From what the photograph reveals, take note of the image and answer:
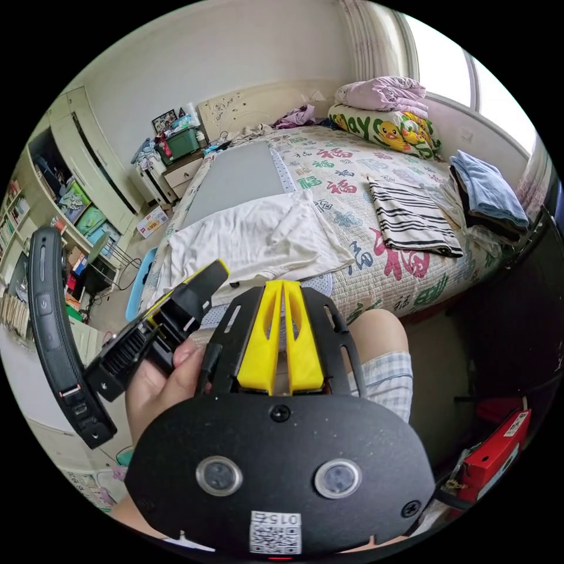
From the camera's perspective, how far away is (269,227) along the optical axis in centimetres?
44.5

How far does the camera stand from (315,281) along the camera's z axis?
373 millimetres

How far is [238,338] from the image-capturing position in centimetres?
7.6

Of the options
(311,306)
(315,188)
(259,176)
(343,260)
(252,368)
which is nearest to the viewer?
(252,368)

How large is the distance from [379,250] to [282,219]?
0.282 metres

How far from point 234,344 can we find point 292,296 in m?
0.048

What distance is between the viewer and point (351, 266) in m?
0.386

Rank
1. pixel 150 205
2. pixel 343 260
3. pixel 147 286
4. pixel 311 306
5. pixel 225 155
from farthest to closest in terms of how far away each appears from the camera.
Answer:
pixel 150 205 → pixel 225 155 → pixel 147 286 → pixel 343 260 → pixel 311 306

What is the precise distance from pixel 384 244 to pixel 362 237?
6.7 cm

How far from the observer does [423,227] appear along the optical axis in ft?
1.283

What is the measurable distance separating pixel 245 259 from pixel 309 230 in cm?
18.7

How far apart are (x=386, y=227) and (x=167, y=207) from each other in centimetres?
228.6

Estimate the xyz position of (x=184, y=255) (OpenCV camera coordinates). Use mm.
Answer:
(-308, -100, 454)

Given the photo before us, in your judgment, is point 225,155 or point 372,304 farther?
point 225,155

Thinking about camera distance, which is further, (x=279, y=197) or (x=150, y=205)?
(x=150, y=205)

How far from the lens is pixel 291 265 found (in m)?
0.370

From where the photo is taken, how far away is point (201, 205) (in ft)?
2.107

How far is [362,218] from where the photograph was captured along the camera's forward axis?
0.465 meters

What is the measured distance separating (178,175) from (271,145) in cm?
110.8

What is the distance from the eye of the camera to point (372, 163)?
651mm

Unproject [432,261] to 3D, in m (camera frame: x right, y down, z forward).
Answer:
(0.434, -0.075, 0.365)

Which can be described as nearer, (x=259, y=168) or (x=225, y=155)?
(x=259, y=168)

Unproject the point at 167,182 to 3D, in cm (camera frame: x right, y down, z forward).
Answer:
(-132.8, -119.4, 138.4)
